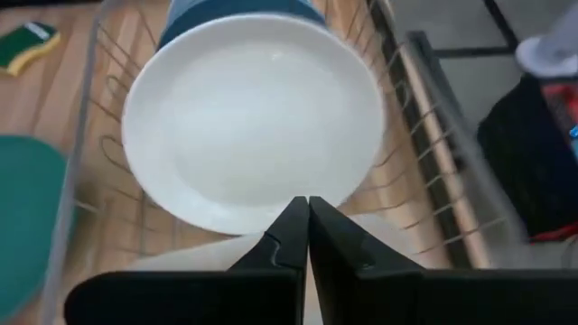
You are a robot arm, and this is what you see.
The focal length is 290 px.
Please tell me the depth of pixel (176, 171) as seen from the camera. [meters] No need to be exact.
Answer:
0.27 meters
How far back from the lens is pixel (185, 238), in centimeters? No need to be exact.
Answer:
35 centimeters
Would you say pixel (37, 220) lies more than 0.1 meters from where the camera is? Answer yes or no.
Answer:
yes
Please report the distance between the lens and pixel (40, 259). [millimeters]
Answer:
338 millimeters
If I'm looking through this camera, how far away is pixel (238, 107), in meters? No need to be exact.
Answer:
0.28 meters
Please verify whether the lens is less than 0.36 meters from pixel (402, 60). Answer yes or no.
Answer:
no
